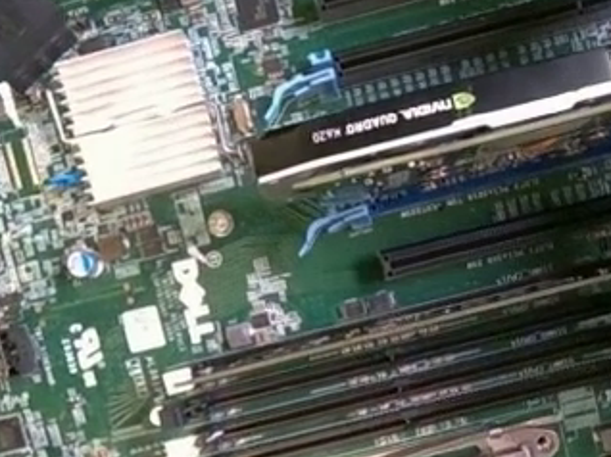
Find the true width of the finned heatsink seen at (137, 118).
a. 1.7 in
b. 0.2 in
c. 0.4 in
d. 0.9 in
a. 1.7 in
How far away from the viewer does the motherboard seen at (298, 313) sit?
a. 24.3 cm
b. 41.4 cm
a. 24.3 cm
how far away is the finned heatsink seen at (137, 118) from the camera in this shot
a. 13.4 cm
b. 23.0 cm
b. 23.0 cm
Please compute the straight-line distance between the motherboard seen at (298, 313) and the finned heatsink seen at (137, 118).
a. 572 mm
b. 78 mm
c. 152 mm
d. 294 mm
b. 78 mm
